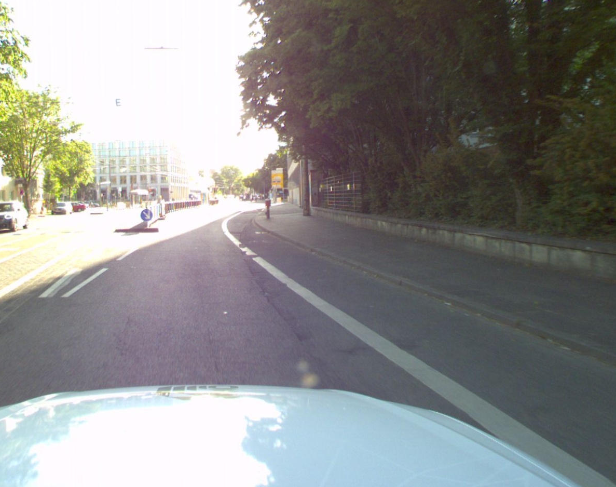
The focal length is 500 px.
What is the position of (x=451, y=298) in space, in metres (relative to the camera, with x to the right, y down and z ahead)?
(1.94, 0.75, 8.14)

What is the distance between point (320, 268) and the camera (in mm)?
11314

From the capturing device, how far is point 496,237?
12.2m

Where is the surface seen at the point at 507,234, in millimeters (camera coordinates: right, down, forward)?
(3895, -245, 11675)

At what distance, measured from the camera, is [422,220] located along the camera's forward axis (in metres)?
16.2

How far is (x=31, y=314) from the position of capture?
6.06 meters

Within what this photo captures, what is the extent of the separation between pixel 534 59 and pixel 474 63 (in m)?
1.77

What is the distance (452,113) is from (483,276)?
9.15 meters

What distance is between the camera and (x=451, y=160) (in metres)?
16.8

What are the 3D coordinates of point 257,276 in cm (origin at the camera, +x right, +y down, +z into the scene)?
(-108, 63, 999)

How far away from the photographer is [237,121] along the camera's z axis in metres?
26.5

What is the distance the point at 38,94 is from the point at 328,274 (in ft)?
153

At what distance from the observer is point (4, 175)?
5022 cm

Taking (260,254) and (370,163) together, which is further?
(370,163)

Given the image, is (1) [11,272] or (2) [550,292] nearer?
(2) [550,292]

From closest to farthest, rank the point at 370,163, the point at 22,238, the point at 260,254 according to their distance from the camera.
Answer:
the point at 260,254
the point at 22,238
the point at 370,163

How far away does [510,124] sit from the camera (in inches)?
484

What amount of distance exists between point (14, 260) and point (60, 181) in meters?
61.3

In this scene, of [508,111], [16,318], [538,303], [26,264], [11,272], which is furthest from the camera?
[508,111]

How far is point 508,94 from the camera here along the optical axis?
12.5 metres

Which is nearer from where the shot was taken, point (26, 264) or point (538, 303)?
point (538, 303)

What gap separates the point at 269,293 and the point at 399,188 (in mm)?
13195

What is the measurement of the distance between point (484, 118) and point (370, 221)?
9001mm
